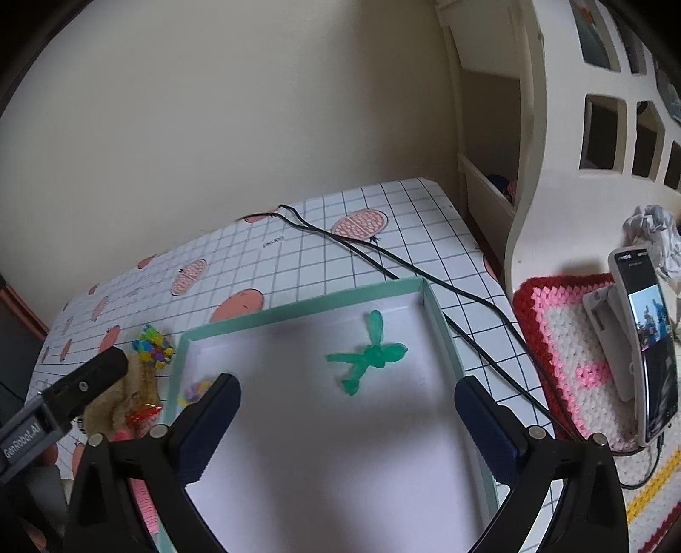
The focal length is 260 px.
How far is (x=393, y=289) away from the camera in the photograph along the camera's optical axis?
20.1cm

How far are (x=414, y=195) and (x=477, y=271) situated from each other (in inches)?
6.13

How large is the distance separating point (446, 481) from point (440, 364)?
0.08 metres

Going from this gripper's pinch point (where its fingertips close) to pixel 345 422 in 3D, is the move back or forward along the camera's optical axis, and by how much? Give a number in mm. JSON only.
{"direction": "forward", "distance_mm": 36}

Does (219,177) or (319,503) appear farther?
(219,177)

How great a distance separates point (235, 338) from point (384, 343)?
0.14 m

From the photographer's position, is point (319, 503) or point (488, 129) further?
point (488, 129)

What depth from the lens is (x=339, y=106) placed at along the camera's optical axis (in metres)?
0.33

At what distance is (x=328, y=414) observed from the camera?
6.75 inches

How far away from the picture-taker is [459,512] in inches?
4.25

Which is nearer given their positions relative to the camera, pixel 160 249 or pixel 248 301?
pixel 248 301

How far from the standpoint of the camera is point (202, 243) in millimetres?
385

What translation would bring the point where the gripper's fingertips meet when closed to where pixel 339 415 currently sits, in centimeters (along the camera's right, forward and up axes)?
(-0.5, 4.0, -4.3)

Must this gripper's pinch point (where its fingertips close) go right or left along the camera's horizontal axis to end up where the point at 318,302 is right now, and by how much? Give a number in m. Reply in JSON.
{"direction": "left", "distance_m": 0.022}

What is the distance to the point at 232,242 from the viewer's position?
0.36 m

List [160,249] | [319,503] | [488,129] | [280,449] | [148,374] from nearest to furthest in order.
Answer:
[319,503]
[280,449]
[148,374]
[488,129]
[160,249]

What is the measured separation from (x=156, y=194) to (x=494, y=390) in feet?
2.02

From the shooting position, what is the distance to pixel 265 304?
259 millimetres

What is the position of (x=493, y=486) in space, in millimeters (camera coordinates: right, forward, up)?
(77, 94, -97)

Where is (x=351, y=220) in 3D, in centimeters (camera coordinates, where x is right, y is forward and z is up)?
(0.8, 31.5, 9.9)

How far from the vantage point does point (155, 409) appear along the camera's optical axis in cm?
19.4

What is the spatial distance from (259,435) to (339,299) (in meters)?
0.12

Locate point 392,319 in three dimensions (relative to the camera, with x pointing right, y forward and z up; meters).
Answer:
(0.038, 0.208, -0.015)

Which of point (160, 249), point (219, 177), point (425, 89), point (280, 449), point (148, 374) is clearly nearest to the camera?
point (280, 449)

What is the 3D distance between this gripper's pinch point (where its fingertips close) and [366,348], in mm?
57

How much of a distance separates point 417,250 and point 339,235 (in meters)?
0.09

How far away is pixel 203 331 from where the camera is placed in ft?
0.72
